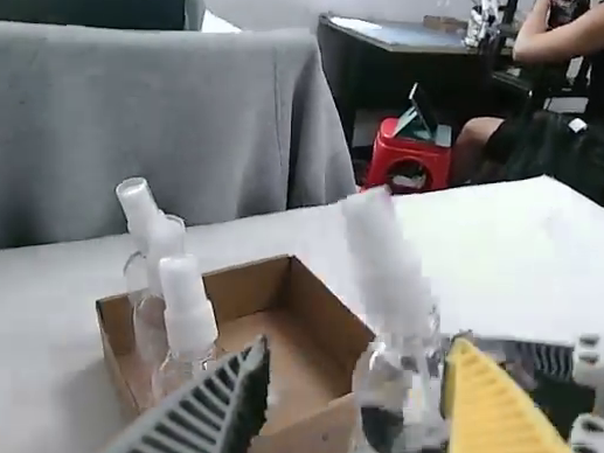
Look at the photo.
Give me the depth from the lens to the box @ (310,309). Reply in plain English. About 17.3 in.
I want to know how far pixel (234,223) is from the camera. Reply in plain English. Its depth is about 24.0 in.
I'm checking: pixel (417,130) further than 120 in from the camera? No
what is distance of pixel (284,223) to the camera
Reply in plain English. The camera is 24.3 in from pixel (284,223).
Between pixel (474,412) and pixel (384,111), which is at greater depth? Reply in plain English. I think pixel (384,111).
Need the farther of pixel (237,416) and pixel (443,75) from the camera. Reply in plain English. That would be pixel (443,75).
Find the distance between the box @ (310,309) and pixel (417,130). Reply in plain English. Roughly 61.6 in.
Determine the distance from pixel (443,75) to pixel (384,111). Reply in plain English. Roughly 11.4 in in a straight line.
